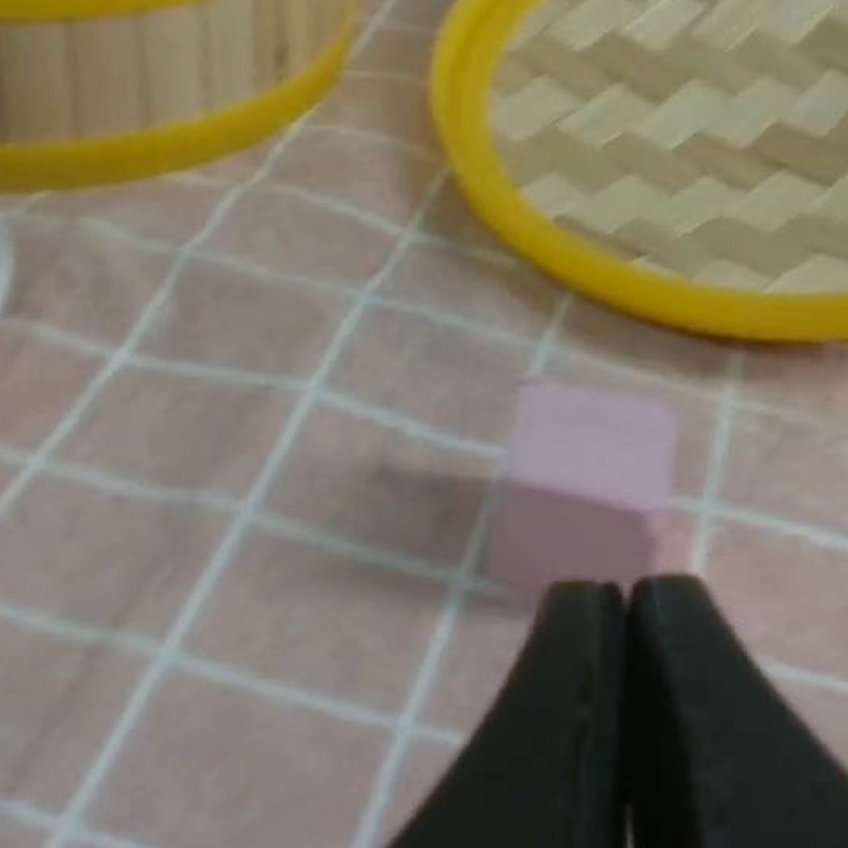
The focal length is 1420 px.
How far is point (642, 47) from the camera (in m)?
0.468
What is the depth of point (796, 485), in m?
0.339
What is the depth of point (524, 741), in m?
0.088
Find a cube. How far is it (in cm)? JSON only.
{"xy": [578, 513], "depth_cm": 28.2}
